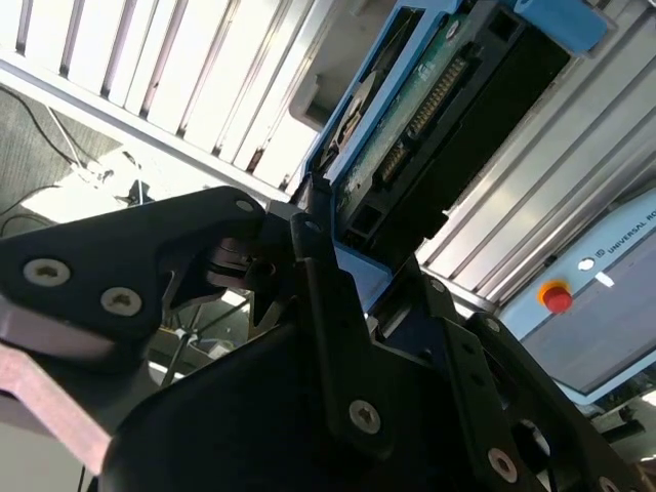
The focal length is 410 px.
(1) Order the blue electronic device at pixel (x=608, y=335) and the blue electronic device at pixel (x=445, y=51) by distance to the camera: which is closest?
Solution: The blue electronic device at pixel (x=445, y=51).
